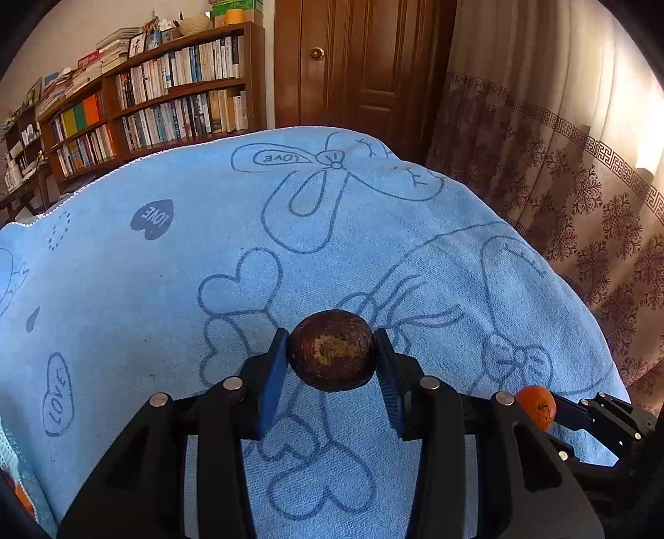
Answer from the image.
the point at (237, 283) depth: 0.20 meters
the point at (293, 118) depth: 1.12 meters
the point at (246, 326) depth: 0.17 meters
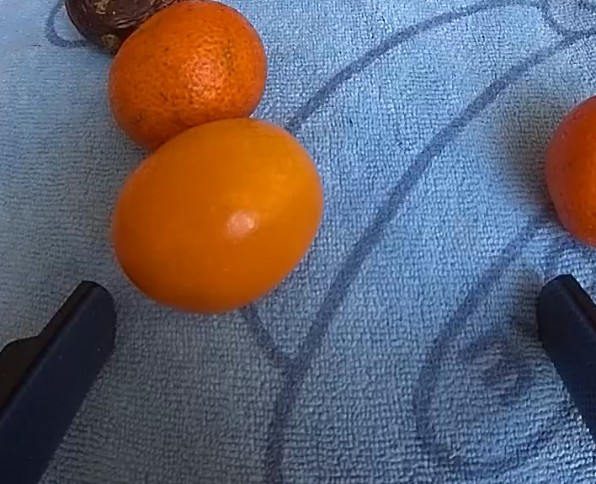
the point at (430, 105) depth: 0.13 meters
the point at (311, 27) depth: 0.15 meters
the point at (392, 344) depth: 0.11 meters
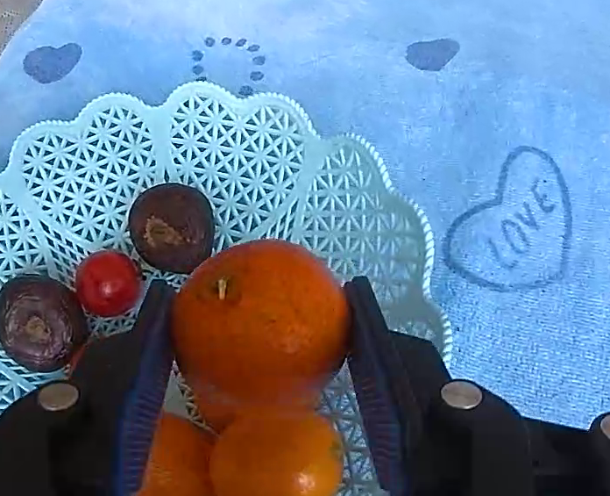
the point at (319, 126) depth: 0.28 meters
the point at (87, 52) depth: 0.28 meters
the point at (238, 185) depth: 0.24 meters
